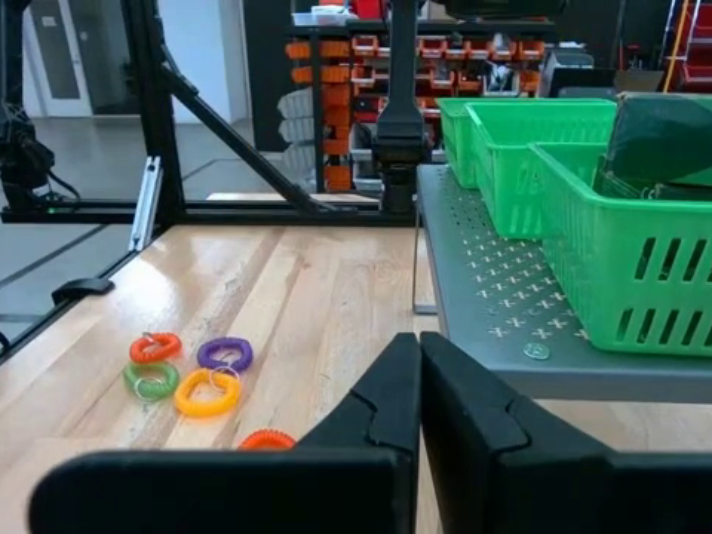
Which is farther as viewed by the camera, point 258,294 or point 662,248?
point 258,294

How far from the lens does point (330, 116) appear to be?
8.119 ft

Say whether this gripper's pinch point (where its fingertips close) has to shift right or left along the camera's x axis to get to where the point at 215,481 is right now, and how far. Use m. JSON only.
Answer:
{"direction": "left", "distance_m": 0.023}

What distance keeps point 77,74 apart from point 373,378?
5.55m

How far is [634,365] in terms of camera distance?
0.16 metres

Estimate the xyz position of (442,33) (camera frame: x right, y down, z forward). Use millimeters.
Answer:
(370, -993, 2028)

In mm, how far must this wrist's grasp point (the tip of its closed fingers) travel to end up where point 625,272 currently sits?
79

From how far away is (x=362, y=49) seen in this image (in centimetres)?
218.6

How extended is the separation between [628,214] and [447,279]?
9.9cm

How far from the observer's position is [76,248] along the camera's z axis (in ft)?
8.89

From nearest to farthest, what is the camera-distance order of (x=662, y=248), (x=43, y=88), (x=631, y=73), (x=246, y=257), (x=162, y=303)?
(x=662, y=248) → (x=162, y=303) → (x=246, y=257) → (x=631, y=73) → (x=43, y=88)

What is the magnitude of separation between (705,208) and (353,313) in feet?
1.30

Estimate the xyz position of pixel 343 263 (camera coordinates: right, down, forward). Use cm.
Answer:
(-1.6, -0.5, 62.5)

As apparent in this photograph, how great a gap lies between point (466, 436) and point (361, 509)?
3.6 centimetres

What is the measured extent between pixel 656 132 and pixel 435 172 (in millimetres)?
274

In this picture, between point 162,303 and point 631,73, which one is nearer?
point 162,303

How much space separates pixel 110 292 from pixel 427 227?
41.1cm

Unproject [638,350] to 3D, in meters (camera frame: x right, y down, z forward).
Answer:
(0.095, 0.028, 0.158)

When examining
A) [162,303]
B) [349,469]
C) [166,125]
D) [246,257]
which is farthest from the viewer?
[166,125]

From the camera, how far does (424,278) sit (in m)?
0.58

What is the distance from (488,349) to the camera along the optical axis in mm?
169

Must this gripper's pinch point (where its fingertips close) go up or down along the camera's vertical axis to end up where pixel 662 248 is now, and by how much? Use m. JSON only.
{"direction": "up", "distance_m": 0.024}

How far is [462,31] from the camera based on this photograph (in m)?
2.01

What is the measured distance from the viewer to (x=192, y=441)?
343 millimetres

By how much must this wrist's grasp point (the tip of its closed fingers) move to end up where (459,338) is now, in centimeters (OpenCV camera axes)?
(2.5, 0.8, 6.9)

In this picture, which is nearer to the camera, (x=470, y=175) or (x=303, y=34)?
(x=470, y=175)

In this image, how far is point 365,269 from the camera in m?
0.61
